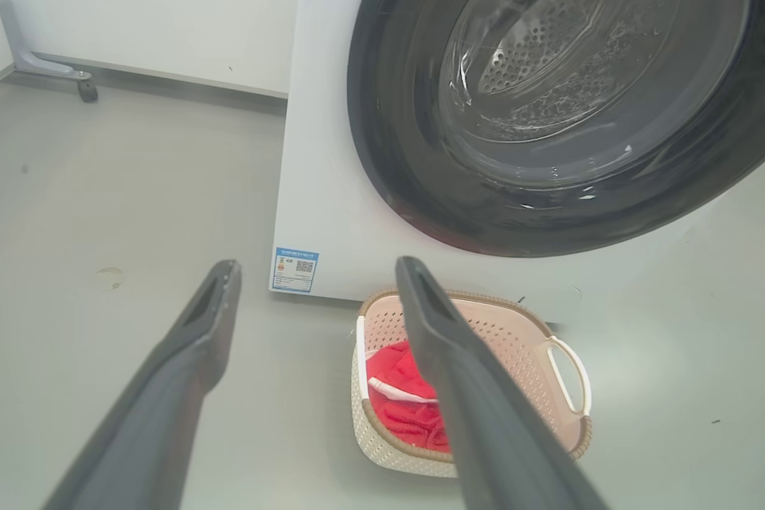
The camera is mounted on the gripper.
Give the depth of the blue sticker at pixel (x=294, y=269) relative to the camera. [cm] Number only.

66.2

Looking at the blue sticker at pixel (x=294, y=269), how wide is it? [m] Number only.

0.071

